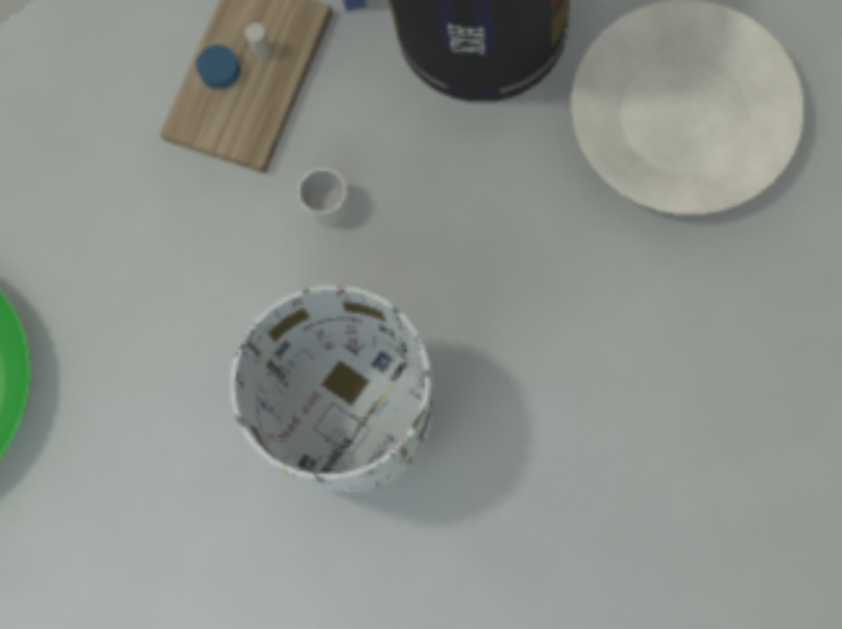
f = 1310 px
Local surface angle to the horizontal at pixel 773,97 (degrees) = 24
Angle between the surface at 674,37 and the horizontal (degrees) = 24
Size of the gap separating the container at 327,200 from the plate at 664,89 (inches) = 7
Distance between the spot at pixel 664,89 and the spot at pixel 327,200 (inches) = 10
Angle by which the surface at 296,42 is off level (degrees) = 1
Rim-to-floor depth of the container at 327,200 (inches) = 1
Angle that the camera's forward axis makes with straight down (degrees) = 17
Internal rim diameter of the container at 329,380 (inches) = 5
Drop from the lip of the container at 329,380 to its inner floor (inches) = 4
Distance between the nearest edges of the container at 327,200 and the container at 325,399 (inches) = 3
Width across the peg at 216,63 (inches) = 1
